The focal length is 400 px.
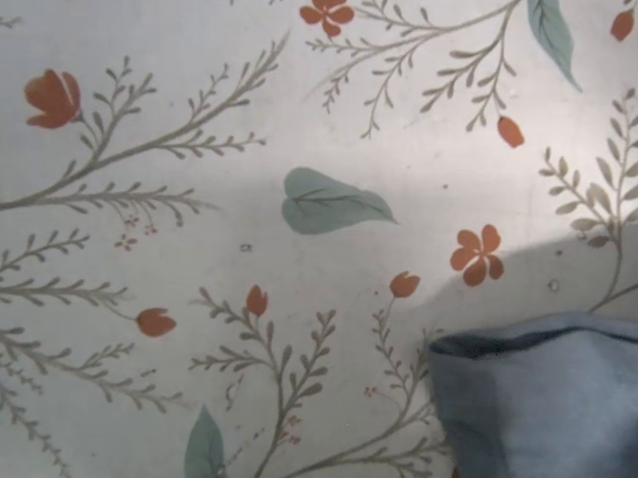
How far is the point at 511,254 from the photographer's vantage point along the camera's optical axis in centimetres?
11.2

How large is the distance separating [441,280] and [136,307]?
0.09 m

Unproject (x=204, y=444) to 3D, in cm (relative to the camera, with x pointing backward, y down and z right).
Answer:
(-11.0, 5.2, -3.0)

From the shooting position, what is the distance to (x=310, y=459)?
10.8 cm

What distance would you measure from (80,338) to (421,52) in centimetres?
12.3

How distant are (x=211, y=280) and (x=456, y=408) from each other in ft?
0.25

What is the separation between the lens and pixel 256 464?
108 millimetres

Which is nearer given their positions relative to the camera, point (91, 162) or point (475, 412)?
point (475, 412)

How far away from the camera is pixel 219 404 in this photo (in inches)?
4.40

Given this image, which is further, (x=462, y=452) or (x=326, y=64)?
(x=326, y=64)

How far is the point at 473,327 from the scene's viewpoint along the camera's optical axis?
0.361ft

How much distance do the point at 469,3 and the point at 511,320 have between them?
0.09 meters

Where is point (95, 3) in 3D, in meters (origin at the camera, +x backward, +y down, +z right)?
(-0.132, -0.062, -0.062)

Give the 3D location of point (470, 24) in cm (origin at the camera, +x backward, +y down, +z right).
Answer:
(-12.4, -6.1, 4.7)

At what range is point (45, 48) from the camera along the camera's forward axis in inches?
5.16

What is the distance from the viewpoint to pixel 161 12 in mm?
131

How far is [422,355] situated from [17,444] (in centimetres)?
11.0

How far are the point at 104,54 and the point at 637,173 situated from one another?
0.526 feet

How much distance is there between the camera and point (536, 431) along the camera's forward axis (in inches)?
3.85

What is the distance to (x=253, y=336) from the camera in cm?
11.4
